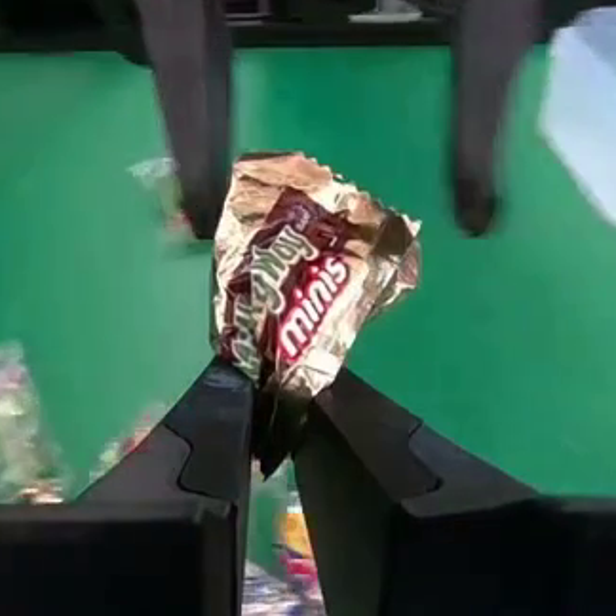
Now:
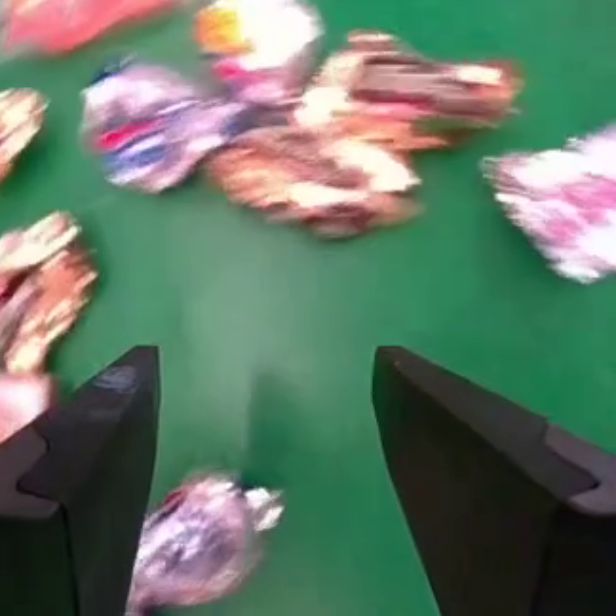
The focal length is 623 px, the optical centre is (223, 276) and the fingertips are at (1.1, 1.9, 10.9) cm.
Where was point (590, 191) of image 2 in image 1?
out of view
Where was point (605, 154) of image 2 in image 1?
out of view
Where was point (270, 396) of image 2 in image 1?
out of view
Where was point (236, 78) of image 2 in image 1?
[306, 582]
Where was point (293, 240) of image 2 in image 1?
out of view
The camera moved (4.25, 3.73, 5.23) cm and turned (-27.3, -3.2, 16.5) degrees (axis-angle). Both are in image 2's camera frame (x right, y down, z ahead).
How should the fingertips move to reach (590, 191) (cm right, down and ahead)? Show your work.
In image 1: out of view, so can't triangulate
Depth by eye ≈ 14.7 cm
Right of the camera = (x - centre x) * depth / focal length = (590 - 223) * 14.7 / 623 = 8.7 cm
Down from the camera = (y - centre y) * depth / focal length = (191 - 276) * 14.7 / 623 = -2.0 cm
Offset = (right, down, depth) - fingertips = (8.7, -2.0, 14.7) - (1.1, 1.9, 10.9) = (7.6, -3.9, 3.8) cm
Would closing now pinch that exact spot? no
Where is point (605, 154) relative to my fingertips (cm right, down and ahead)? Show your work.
In image 1: out of view, so can't triangulate
Depth by eye ≈ 14.9 cm
Right of the camera = (x - centre x) * depth / focal length = (605 - 223) * 14.9 / 623 = 9.1 cm
Down from the camera = (y - centre y) * depth / focal length = (154 - 276) * 14.9 / 623 = -2.9 cm
Offset = (right, down, depth) - fingertips = (9.1, -2.9, 14.9) - (1.1, 1.9, 10.9) = (8.0, -4.8, 4.0) cm
Would closing now pinch that exact spot? no
